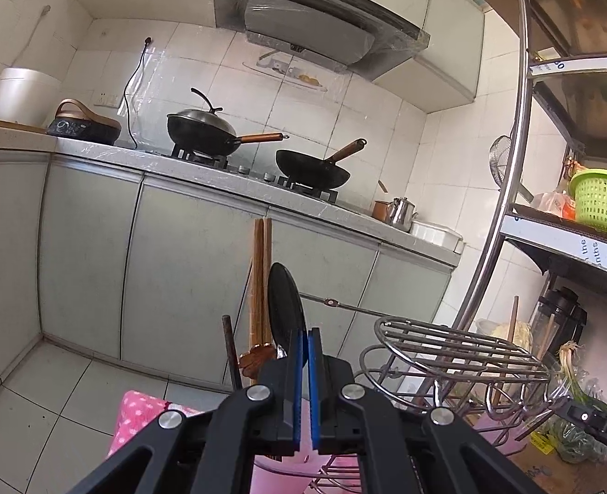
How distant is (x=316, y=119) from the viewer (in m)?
1.349

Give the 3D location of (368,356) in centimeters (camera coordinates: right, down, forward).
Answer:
(25.8, 42.9, 104.0)

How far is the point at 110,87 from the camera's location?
104.5 cm

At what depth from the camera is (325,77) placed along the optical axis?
4.282 feet

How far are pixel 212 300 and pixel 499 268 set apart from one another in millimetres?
990

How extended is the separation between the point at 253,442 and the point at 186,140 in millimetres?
1060

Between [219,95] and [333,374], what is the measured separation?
1.435 m

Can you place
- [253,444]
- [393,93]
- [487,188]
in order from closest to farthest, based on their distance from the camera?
[253,444] → [487,188] → [393,93]

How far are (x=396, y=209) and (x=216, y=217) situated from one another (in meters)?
0.793

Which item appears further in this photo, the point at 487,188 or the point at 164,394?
the point at 487,188

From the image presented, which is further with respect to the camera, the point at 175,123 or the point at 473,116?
the point at 473,116

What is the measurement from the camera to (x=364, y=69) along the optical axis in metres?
1.291

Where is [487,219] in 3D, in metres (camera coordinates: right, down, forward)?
(0.717, -0.119, 0.937)

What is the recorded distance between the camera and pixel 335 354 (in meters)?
1.007

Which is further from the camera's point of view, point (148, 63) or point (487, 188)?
point (148, 63)

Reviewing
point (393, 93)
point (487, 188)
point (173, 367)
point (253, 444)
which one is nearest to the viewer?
point (253, 444)

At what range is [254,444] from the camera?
0.207 feet

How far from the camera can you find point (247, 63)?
1201 millimetres

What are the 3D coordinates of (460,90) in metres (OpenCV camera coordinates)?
(0.748, -0.769, 1.062)

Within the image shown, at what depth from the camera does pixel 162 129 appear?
1178 mm

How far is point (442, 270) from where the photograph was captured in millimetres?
1037

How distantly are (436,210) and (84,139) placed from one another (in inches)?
58.21

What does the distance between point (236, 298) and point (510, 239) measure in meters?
0.779
